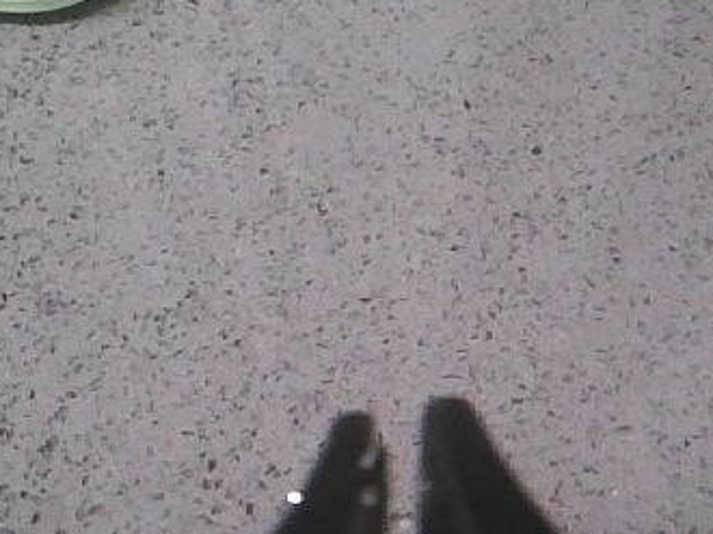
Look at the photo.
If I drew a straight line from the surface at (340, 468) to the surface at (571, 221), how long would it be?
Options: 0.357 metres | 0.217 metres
0.217 metres

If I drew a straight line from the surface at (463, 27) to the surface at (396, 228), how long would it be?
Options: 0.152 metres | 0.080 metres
0.080 metres

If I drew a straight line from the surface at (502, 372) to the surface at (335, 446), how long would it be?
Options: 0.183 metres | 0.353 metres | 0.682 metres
0.183 metres

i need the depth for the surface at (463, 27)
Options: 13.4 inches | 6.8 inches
13.4 inches

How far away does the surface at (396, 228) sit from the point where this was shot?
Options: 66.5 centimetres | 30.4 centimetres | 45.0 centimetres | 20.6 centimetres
30.4 centimetres

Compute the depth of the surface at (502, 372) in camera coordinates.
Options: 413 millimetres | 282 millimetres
282 millimetres

